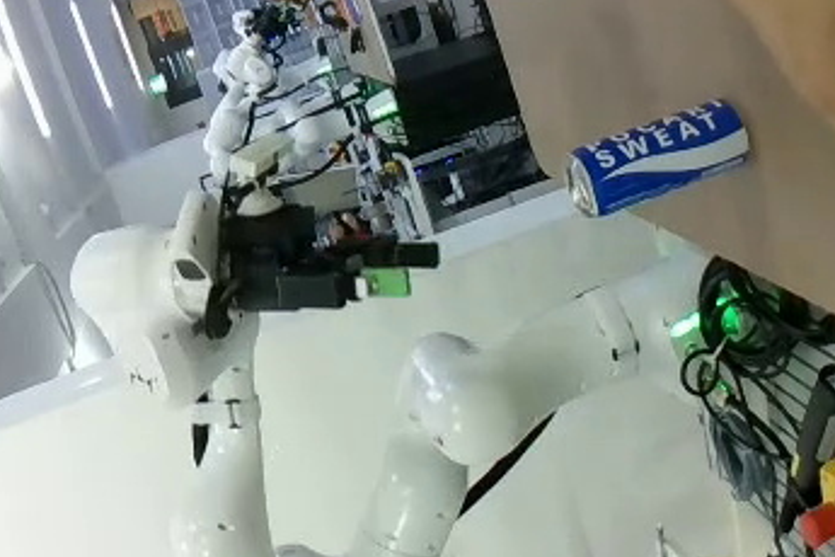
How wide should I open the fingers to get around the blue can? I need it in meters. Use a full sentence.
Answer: A gripper closing on the blue can needs an opening of about 0.049 m.
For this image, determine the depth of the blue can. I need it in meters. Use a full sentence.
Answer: The range from the camera to the blue can is 0.595 m.
